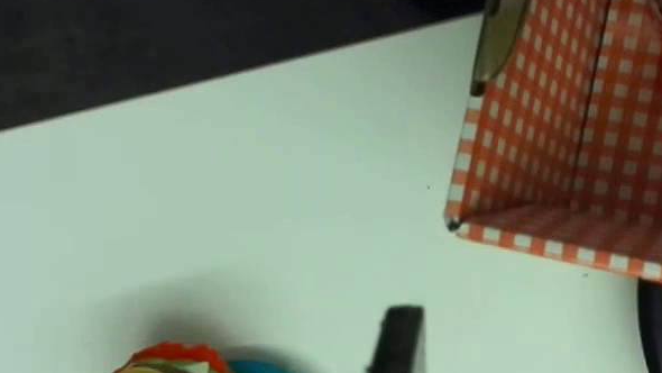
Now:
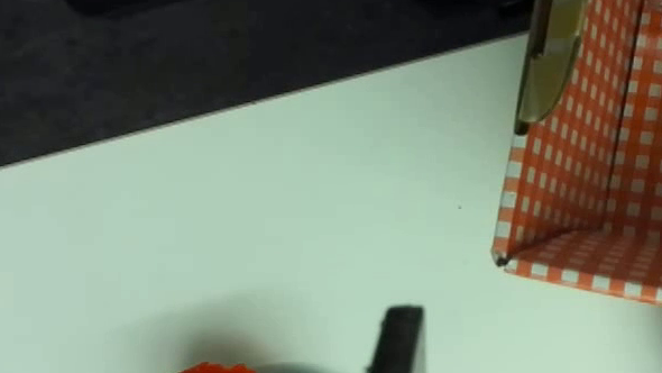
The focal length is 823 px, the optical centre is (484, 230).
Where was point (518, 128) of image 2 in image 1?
[475, 89]
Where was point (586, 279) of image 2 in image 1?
[538, 244]
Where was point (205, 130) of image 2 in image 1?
[173, 104]
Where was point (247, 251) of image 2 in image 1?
[213, 228]
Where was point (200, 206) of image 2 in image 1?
[166, 181]
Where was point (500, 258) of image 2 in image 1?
[452, 223]
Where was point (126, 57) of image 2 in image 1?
[123, 55]
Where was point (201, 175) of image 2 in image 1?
[168, 150]
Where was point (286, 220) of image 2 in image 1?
[253, 198]
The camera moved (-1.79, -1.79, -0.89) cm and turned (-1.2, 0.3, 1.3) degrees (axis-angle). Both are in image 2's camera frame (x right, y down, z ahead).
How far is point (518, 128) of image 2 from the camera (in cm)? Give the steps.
In image 1: (475, 89)
Lens distortion: small
With the camera's turn undone = (475, 89) rotated by (1.2, -0.3, -1.3) degrees = (467, 71)
Shift in y = 71 - 128 = -57 px
Pixels from centre = 71 - 230 = -159 px
Depth = (focal length · move down - pixels from centre · move ahead) / shift = (823 · (-1.79) - (-159) · (-0.89)) / (-57) = (-1473.17 - 141.51) / (-57) = -1614.68 / (-57) = 28.3 cm
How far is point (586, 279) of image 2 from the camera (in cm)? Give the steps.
In image 1: (538, 244)
Lens distortion: small
With the camera's turn undone = (538, 244) rotated by (1.2, -0.3, -1.3) degrees = (534, 226)
Shift in y = 226 - 279 = -53 px
Pixels from centre = 226 - 230 = -4 px
Depth = (focal length · move down - pixels from centre · move ahead) / shift = (823 · (-1.79) - (-4) · (-0.89)) / (-53) = (-1473.17 - 3.56) / (-53) = -1476.73 / (-53) = 27.9 cm
